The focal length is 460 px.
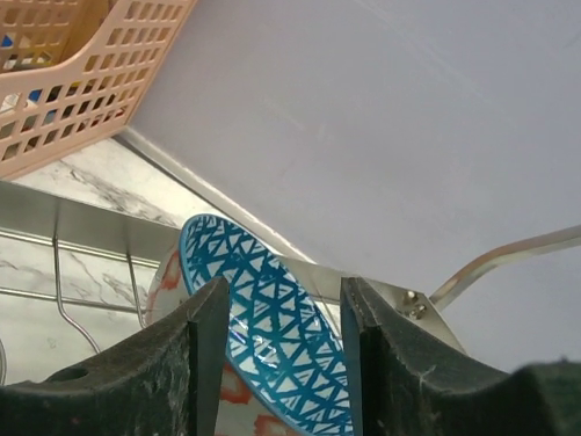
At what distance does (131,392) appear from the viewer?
64mm

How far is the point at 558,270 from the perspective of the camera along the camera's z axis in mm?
491

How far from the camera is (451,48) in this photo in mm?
421

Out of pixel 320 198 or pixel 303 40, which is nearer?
pixel 303 40

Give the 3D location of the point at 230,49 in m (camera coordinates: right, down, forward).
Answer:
(-0.057, -0.160, 0.439)

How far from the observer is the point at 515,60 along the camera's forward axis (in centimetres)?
41.9

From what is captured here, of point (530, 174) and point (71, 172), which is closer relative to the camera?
point (71, 172)

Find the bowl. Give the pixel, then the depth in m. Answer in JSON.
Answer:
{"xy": [281, 332], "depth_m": 0.242}

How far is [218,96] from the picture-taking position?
1.499 ft

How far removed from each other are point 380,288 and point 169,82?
0.929ft

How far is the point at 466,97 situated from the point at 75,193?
1.168ft

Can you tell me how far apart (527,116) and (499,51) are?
0.225 ft

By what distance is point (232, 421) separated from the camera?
159mm

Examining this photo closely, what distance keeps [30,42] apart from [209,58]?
0.150 metres

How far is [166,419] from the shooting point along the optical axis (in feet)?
0.240

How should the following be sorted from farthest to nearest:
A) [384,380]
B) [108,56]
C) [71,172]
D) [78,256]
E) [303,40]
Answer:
[303,40] → [71,172] → [108,56] → [78,256] → [384,380]

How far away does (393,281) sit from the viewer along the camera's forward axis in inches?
20.31

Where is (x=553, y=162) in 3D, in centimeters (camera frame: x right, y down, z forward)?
(26.5, -5.6, 44.9)
